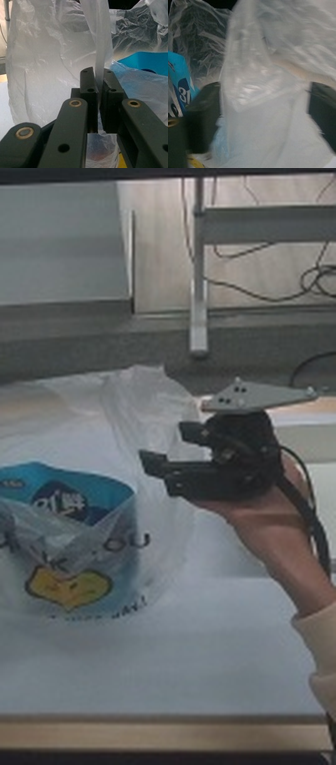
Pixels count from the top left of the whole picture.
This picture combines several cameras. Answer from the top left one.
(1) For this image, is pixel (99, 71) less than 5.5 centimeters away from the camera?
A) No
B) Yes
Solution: A) No
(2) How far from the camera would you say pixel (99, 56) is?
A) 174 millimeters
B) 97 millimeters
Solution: B) 97 millimeters
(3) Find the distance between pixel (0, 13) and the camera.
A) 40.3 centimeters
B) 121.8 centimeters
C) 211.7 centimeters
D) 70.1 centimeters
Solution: C) 211.7 centimeters
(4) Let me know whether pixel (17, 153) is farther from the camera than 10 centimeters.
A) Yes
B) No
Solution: B) No
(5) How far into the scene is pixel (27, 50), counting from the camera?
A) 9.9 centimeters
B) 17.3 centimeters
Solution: B) 17.3 centimeters
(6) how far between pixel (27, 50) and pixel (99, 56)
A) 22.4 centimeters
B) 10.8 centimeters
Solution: B) 10.8 centimeters
